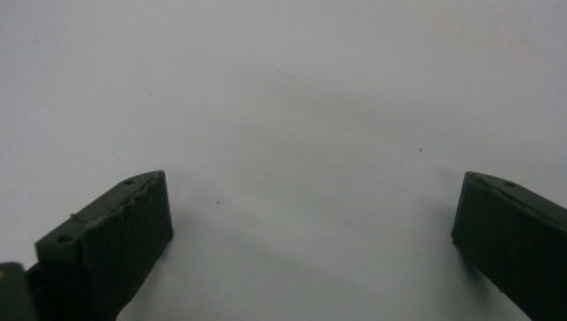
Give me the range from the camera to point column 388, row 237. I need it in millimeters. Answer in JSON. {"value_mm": 98}
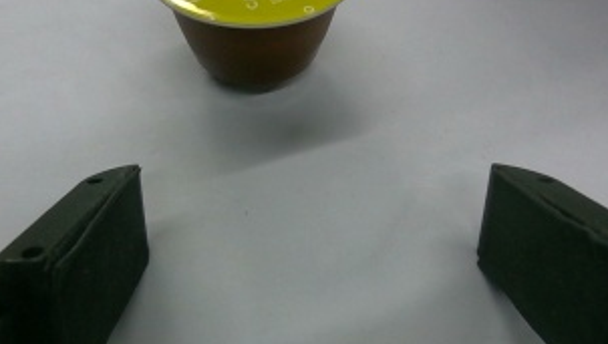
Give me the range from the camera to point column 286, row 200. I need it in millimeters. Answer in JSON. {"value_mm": 112}
